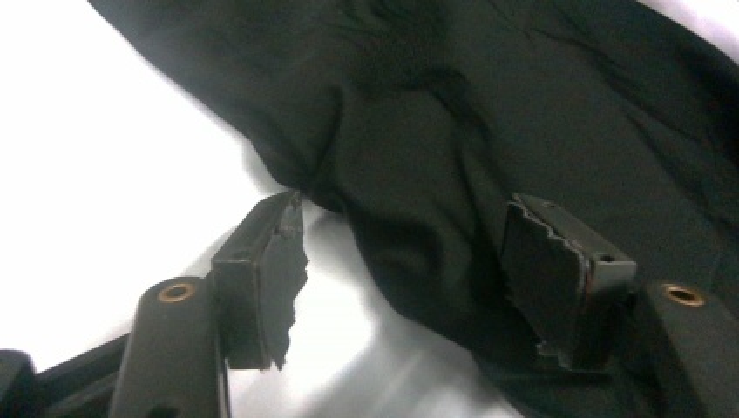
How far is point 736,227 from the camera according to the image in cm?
16.3
